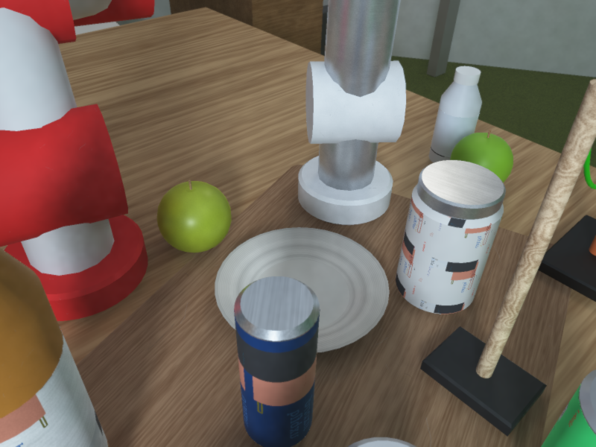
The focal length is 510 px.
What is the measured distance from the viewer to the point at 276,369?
0.311 meters

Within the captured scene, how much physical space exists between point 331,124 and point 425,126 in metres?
0.316

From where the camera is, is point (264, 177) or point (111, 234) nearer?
point (111, 234)

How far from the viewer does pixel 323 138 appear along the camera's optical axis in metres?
0.531

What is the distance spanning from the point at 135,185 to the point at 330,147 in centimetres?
25.8

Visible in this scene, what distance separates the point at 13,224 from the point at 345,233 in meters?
0.328

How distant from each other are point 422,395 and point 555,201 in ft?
0.648

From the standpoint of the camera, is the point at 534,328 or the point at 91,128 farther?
the point at 534,328

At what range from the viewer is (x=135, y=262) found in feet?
1.596

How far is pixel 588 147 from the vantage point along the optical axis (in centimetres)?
27.8

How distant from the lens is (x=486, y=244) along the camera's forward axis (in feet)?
1.416

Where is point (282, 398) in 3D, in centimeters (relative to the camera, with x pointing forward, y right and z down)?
(33.1, -1.0, 11.4)

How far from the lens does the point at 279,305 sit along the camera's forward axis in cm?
31.0

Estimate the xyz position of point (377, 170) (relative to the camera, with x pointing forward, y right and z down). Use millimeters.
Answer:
(615, 96, -64)

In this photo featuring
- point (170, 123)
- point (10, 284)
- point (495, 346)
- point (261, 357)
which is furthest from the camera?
point (170, 123)

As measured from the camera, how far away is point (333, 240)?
541mm

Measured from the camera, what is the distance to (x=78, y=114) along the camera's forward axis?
0.424 metres
